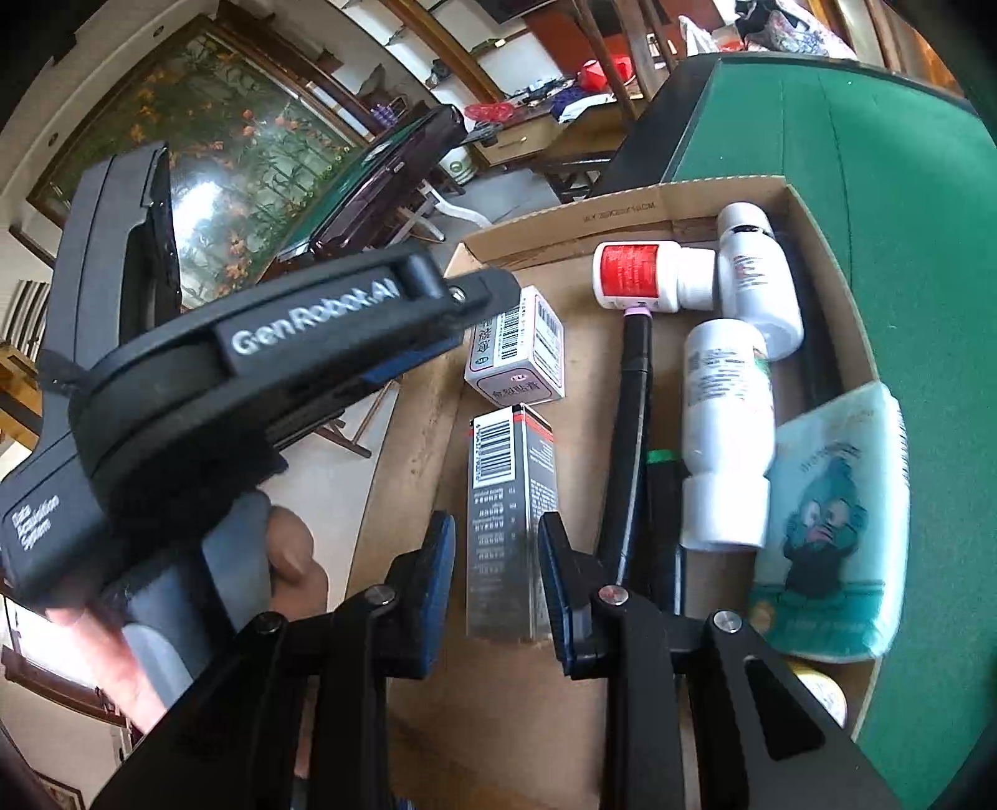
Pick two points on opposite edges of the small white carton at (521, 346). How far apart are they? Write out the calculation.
Real span: about 4.6 cm
Opposite edges: (471, 347), (564, 346)
Apparent span = sqrt((564 - 471)^2 + (347 - 346)^2) = 93 px
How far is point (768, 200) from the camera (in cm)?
13.0
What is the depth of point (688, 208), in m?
0.16
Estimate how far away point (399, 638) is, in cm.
6.8
